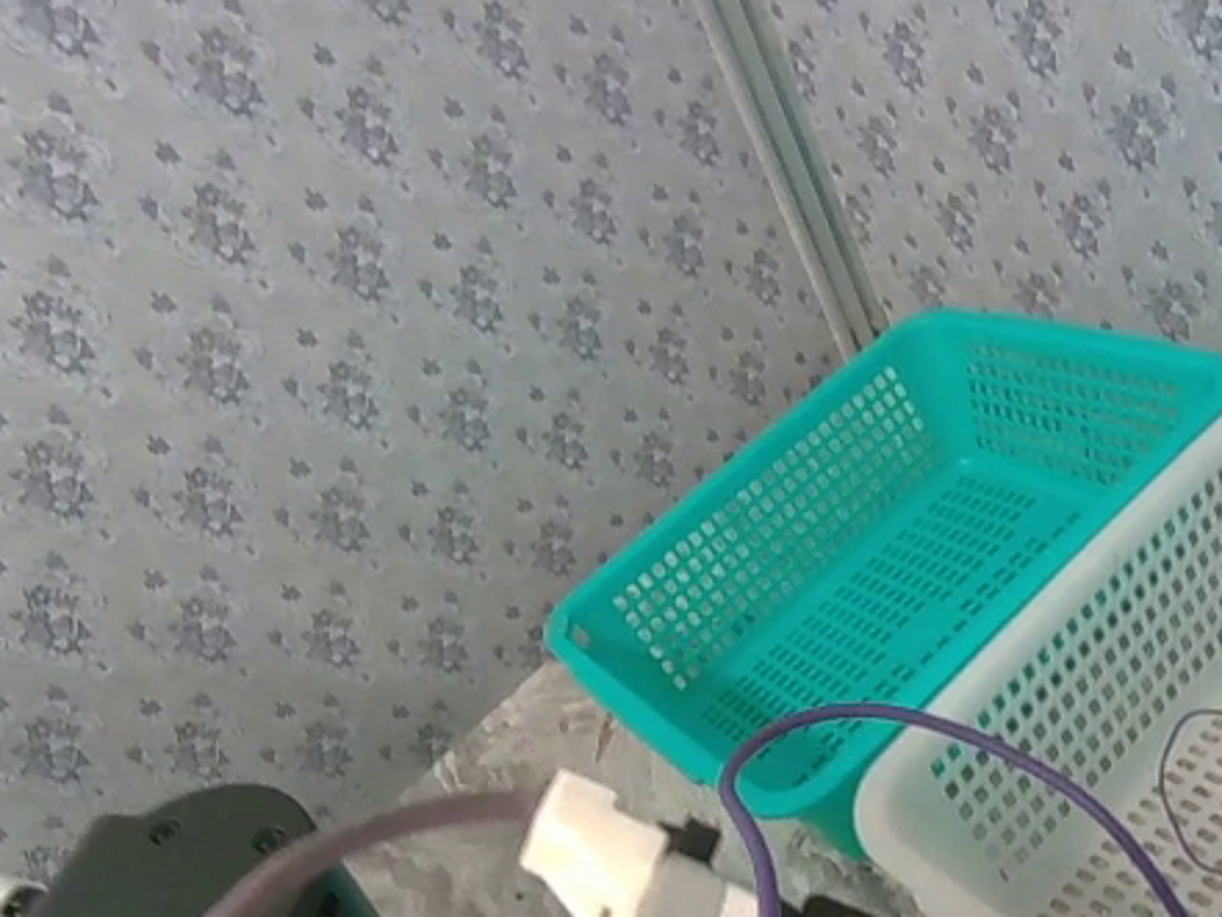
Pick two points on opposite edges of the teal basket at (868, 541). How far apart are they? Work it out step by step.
True size ≈ 35.2 cm
Edges: (643, 735), (1118, 336)
Apparent size = √((1118 − 643)² + (735 − 336)²) = 620 px
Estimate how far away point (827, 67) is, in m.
0.82
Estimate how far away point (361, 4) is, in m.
0.68
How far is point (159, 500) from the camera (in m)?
0.68
